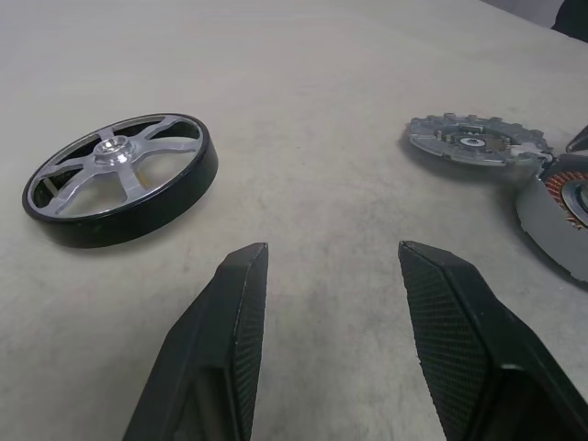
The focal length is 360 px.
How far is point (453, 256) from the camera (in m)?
0.082
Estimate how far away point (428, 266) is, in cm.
8.1
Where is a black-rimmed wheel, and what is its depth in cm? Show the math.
Location: (108, 158)
Edges: (35, 218), (211, 144)
Size in pixels = sqrt((211 - 35)^2 + (218 - 144)^2) = 191 px
Actual size ≈ 8.1 cm
Distance from the camera = focal length * actual size / size in pixels = 360 * 8.1 / 191 = 15.3 cm
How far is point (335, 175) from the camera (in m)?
0.215
